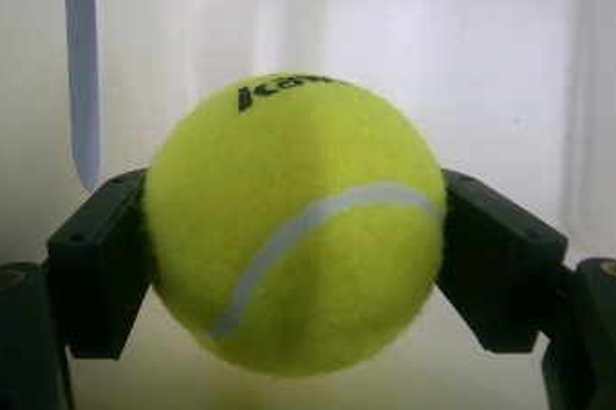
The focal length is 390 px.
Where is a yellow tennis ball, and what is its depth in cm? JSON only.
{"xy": [295, 203], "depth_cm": 6.3}
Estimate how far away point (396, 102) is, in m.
0.212
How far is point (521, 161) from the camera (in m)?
0.215
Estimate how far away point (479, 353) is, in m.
0.225
